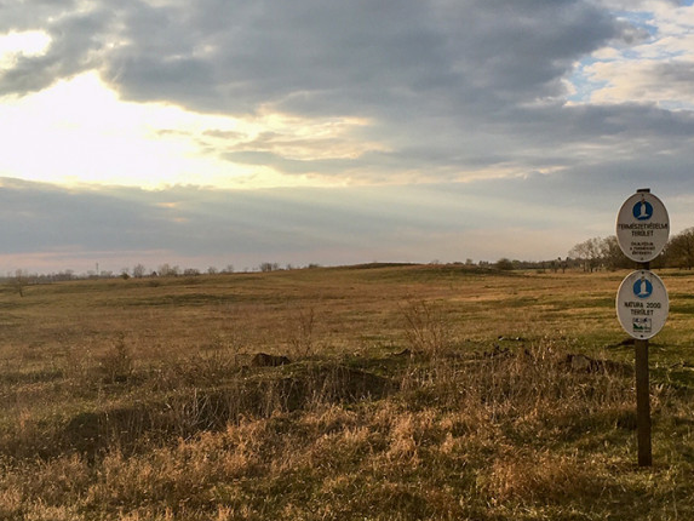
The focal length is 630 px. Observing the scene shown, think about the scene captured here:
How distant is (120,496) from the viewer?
25.9ft

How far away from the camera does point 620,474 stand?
7.34 m

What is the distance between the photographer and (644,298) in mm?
7586

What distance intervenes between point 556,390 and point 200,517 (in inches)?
268

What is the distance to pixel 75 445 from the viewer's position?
414 inches

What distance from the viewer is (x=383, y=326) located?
2797cm

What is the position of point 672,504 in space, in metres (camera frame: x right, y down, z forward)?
(3.55, 2.66, 6.27)

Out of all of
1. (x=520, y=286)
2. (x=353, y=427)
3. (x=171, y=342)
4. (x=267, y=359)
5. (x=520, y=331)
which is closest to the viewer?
(x=353, y=427)

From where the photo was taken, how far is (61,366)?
19019mm

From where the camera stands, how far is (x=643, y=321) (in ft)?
24.9

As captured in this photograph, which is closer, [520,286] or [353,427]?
[353,427]

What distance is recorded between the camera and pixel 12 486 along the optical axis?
27.6 feet

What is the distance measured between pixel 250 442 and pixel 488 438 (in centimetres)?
366

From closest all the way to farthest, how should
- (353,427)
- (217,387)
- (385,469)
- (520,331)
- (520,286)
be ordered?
(385,469), (353,427), (217,387), (520,331), (520,286)

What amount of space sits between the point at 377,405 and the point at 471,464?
3482 mm

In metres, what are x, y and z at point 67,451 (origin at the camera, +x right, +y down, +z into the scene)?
(-4.34, 3.03, 10.20)

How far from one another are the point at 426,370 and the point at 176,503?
6.98 meters

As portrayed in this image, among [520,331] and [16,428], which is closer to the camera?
[16,428]

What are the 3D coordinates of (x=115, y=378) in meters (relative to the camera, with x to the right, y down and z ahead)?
(-5.50, 2.91, 15.68)

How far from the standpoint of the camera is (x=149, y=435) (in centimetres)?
1071

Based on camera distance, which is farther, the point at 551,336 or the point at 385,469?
the point at 551,336

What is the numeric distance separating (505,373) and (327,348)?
25.0ft

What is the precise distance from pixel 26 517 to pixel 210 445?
2.81 meters
